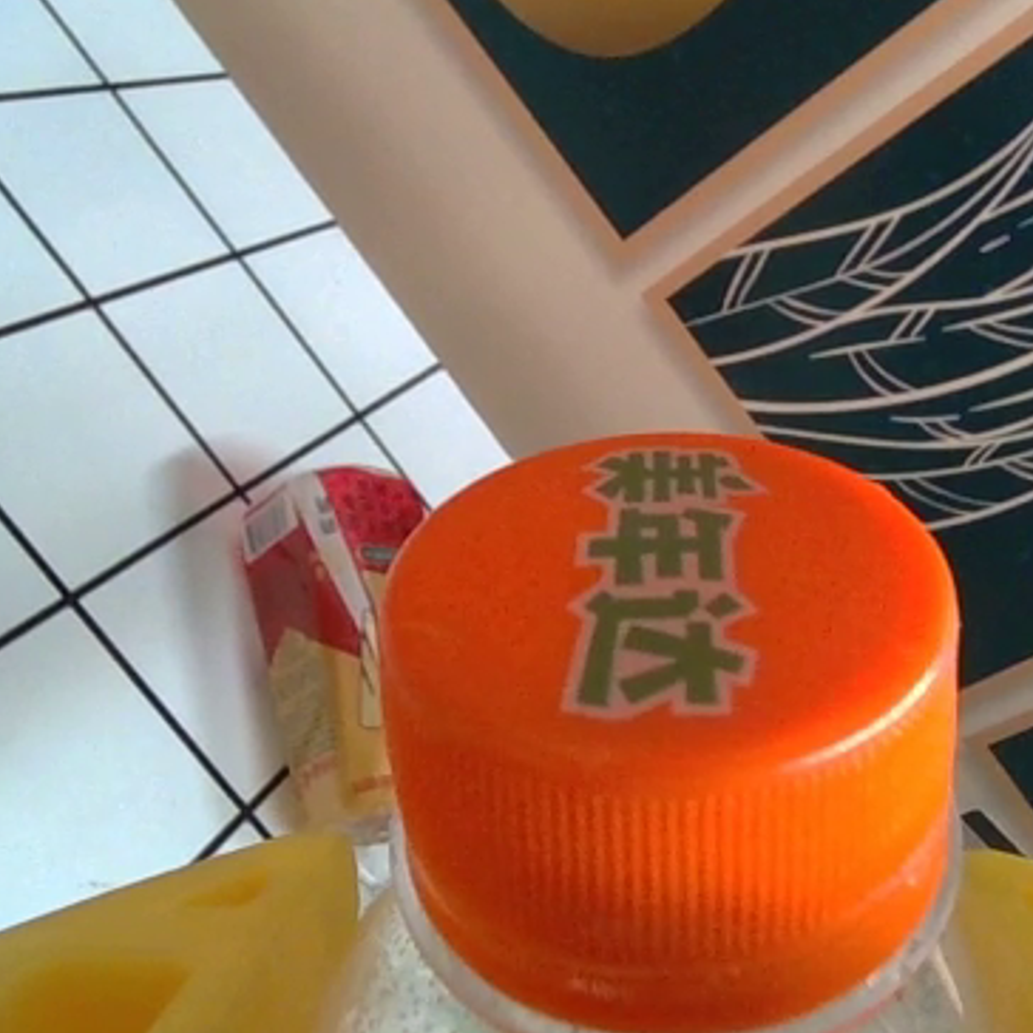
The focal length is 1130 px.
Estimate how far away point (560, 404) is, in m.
0.712
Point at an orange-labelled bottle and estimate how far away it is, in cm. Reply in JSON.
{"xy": [659, 1023], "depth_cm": 6.5}
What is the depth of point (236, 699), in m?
0.431
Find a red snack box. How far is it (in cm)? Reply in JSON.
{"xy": [324, 622], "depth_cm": 41.6}
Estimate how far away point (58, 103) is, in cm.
51.3
